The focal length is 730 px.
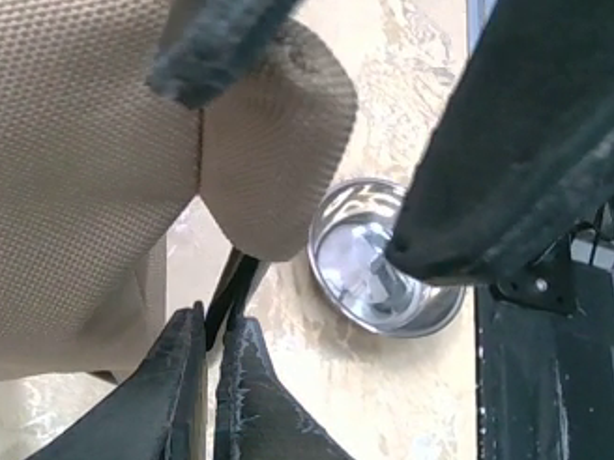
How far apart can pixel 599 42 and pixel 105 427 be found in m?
0.07

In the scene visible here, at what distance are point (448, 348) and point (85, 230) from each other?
44.2 centimetres

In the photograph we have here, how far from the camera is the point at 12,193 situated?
94 mm

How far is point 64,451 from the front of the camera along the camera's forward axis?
7.9 centimetres

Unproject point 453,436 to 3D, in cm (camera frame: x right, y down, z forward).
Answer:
(9.5, 13.5, 48.8)

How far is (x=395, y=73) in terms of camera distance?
63.5 cm

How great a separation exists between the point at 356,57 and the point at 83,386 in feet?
1.19

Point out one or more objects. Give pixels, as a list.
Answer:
- thin dark pole (240,275)

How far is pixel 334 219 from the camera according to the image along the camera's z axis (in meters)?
0.52

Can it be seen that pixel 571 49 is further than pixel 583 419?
No

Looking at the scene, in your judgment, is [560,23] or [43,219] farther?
[43,219]

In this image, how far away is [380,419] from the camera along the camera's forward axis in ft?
1.55

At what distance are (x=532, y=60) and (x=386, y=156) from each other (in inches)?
20.37

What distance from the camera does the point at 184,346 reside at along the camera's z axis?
11.8cm

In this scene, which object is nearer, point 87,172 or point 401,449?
point 87,172

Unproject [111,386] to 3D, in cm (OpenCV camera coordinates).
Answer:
(-11.3, 9.0, 41.6)

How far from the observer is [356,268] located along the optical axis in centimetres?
51.8

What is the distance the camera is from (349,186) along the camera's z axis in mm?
522
